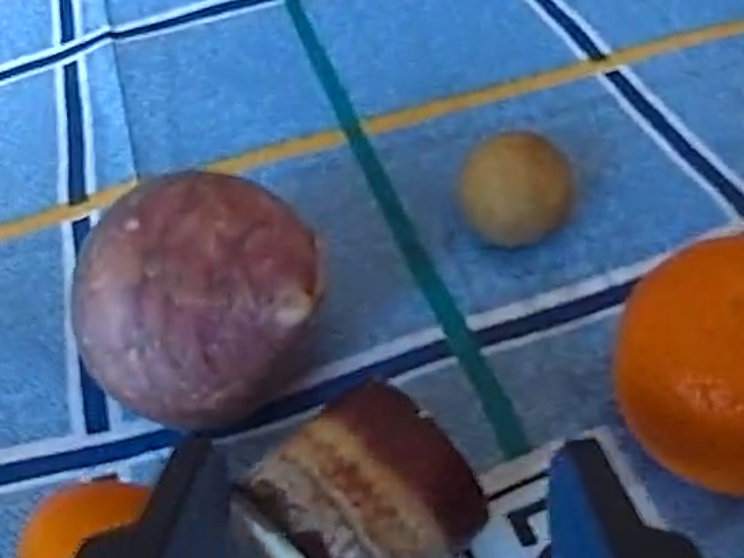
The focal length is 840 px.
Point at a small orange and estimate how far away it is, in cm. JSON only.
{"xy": [54, 528], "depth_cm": 11.9}
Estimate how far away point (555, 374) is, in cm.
16.4
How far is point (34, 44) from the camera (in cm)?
27.1
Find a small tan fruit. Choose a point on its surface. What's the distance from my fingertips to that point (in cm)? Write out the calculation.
Where the fingertips would meet: pixel (383, 468), depth ≈ 13.1 cm
Small tan fruit: pixel (516, 192), depth ≈ 18.0 cm
Forward = object depth − fingertip depth = 18.0 − 13.1 = 4.9 cm
Right of the fingertips ≈ 2.9 cm
Down from the fingertips ≈ -4.7 cm
Straight-line distance = √(forward² + right² + down²) = √(4.9² + 2.9² + (-4.7)²) = 7.4 cm
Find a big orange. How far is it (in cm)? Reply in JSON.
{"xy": [739, 363], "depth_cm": 12.6}
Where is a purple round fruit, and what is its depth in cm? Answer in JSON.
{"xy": [198, 315], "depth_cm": 14.0}
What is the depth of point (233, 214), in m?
0.15
